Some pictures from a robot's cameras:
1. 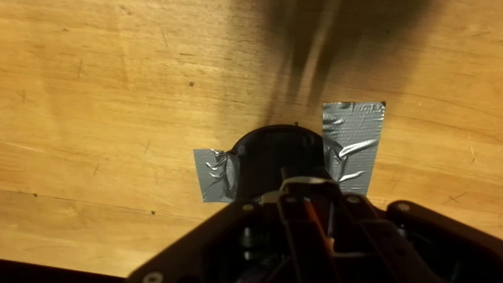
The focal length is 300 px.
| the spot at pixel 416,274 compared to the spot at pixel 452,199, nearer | the spot at pixel 416,274 |
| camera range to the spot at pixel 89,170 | 12 in |
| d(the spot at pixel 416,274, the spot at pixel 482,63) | 8 in |
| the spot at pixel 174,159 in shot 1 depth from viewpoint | 11 in |
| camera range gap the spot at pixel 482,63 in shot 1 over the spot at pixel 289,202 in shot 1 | 3 in |
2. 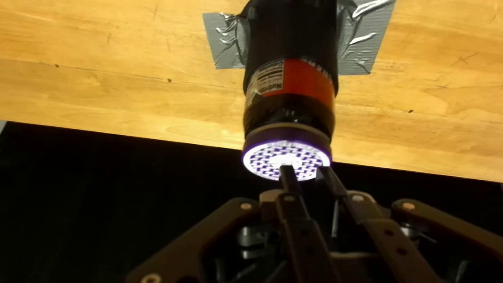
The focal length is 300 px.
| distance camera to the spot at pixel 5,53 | 14 in |
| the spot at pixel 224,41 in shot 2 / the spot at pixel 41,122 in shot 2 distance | 13 in |
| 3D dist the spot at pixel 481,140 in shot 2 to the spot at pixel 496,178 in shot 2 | 5 in |
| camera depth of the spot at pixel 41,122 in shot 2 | 18 in |
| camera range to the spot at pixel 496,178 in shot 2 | 19 in |
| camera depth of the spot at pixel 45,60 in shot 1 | 9 in |
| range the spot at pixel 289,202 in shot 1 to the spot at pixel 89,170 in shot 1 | 10 in |
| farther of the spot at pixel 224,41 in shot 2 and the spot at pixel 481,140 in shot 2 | the spot at pixel 481,140 in shot 2 |
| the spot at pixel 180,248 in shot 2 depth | 4 in |
